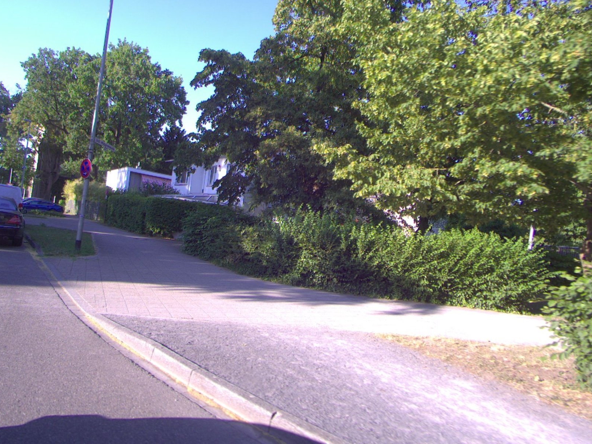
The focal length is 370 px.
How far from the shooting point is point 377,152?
578 cm

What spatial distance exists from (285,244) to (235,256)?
256 cm

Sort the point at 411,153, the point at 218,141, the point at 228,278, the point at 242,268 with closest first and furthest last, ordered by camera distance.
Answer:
the point at 411,153 → the point at 228,278 → the point at 242,268 → the point at 218,141

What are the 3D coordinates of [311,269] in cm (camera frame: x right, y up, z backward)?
(43, -128, -1006)

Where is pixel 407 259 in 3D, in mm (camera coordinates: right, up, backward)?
(3071, -1004, -10231)

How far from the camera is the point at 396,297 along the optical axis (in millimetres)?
9842

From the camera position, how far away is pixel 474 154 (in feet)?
15.4

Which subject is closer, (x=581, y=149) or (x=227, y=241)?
(x=581, y=149)

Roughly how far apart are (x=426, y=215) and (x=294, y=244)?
4710 millimetres

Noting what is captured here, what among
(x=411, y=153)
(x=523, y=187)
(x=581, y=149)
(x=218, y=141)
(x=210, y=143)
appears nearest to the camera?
(x=581, y=149)

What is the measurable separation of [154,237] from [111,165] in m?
37.4

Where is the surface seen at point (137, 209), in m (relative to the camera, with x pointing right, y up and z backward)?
(-10.30, 0.78, -23.27)

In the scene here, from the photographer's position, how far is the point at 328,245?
10.2 metres

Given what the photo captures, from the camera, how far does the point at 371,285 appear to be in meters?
10.2

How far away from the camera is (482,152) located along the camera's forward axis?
451cm

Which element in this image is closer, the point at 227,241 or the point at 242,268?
the point at 242,268

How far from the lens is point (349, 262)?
33.4 ft

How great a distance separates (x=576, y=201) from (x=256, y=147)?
1046 cm

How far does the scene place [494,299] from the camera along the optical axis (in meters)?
10.3

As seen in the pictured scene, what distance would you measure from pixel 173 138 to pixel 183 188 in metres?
31.4

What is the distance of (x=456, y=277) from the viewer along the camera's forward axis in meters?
10.2

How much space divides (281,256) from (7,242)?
926 centimetres

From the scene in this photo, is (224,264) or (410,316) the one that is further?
(224,264)
